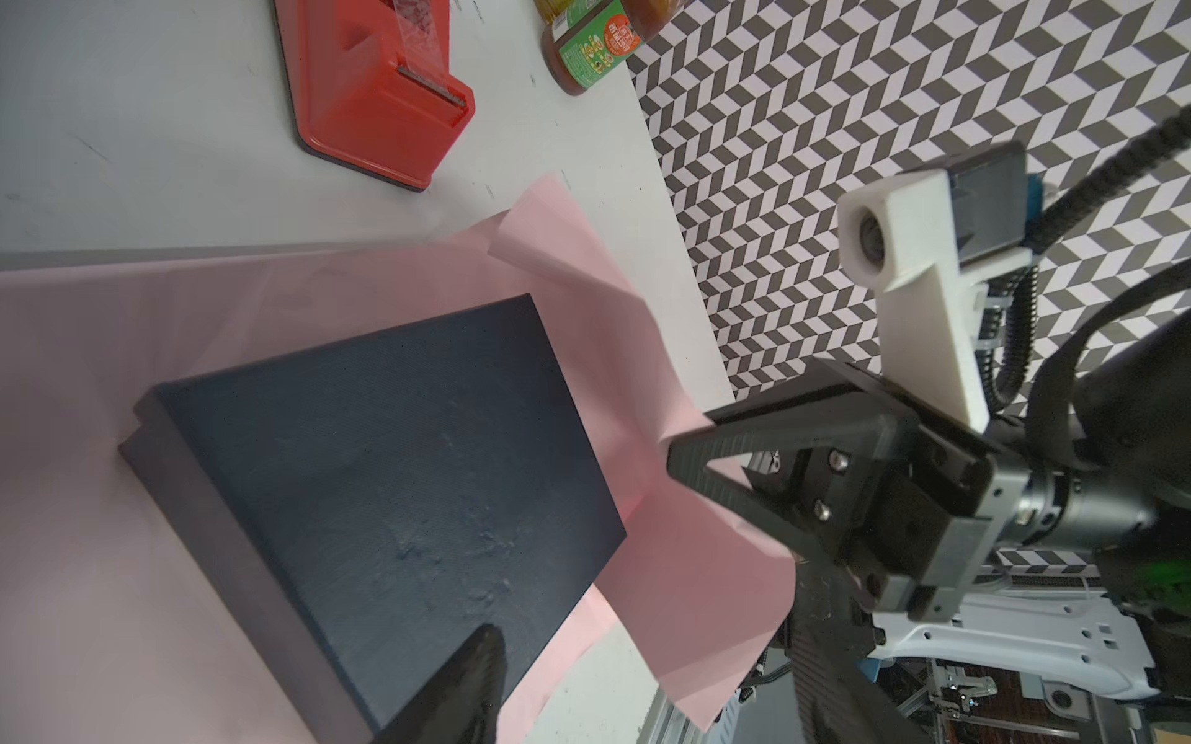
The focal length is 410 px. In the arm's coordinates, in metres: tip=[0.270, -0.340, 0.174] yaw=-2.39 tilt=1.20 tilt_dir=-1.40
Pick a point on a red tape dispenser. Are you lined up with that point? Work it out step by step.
Red tape dispenser: pixel (382, 110)
Going straight down, the gripper lands at: (424, 619)
Gap right in the image ≈ -0.049 m
Gap up in the image ≈ 0.204 m
Image right, in the arm's axes = (cos(yaw), sin(yaw)) = (cos(-2.39), sin(-2.39)) = (-0.731, -0.683)
Image up, in the arm's axes = (-sin(yaw), cos(yaw)) = (0.683, -0.731)
Move = gap right × image right + gap up × image up = -0.049 × (-0.731, -0.683) + 0.204 × (0.683, -0.731) = (0.175, -0.116) m
Target = tip + move = (0.270, -0.340) + (0.175, -0.116) = (0.445, -0.456) m
Distance to move = √(0.175² + (-0.116)²) = 0.210 m
Lined up (within 0.02 m)? 0.210 ≥ 0.02, so no
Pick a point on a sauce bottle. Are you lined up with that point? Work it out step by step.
Sauce bottle: pixel (602, 29)
Going straight down, the gripper lands at: (424, 619)
Gap right in the image ≈ 0.070 m
Gap up in the image ≈ 0.425 m
Image right, in the arm's axes = (cos(yaw), sin(yaw)) = (cos(-2.39), sin(-2.39)) = (-0.731, -0.683)
Image up, in the arm's axes = (-sin(yaw), cos(yaw)) = (0.683, -0.731)
Move = gap right × image right + gap up × image up = 0.070 × (-0.731, -0.683) + 0.425 × (0.683, -0.731) = (0.239, -0.358) m
Target = tip + move = (0.270, -0.340) + (0.239, -0.358) = (0.509, -0.698) m
Distance to move = √(0.239² + (-0.358)²) = 0.430 m
Lined up (within 0.02 m)? 0.430 ≥ 0.02, so no
